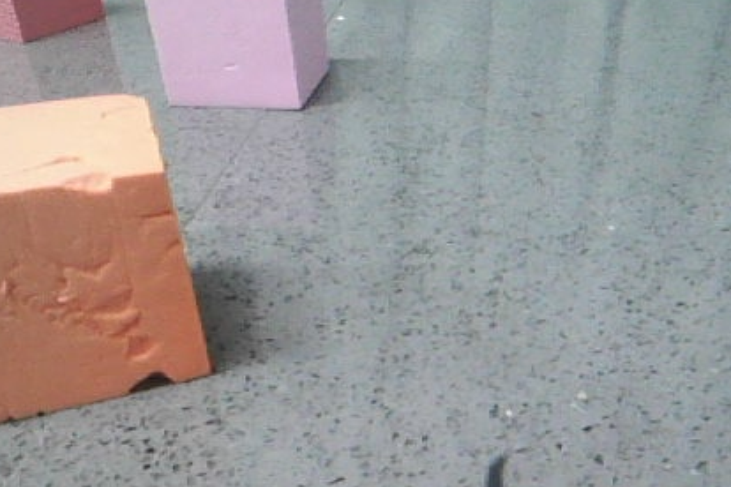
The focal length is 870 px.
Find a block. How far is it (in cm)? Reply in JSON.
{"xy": [46, 288], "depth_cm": 20.5}
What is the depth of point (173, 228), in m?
0.209
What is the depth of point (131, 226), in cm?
20.5
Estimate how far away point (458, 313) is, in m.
0.258
